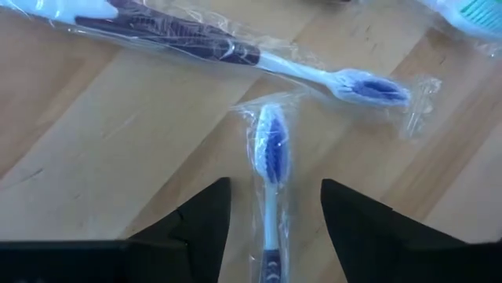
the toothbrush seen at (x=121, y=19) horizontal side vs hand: left
